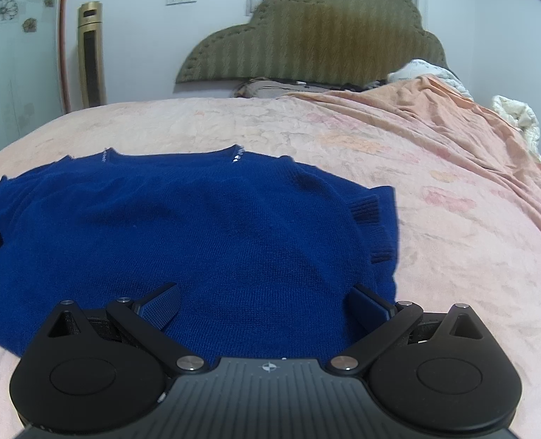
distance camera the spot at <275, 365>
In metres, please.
0.056 meters
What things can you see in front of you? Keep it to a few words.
Blue garment, bed, pink bedding, headboard, gripper fingers
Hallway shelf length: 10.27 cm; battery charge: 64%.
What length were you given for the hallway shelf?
10.27 cm
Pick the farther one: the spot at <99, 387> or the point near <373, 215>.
the point near <373, 215>
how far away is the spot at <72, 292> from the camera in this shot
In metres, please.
0.107 meters
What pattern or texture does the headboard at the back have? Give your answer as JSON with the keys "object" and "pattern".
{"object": "headboard", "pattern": "vertical ridges"}
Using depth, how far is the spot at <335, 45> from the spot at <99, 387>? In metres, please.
1.602 meters
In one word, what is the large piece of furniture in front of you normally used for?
Sleeping
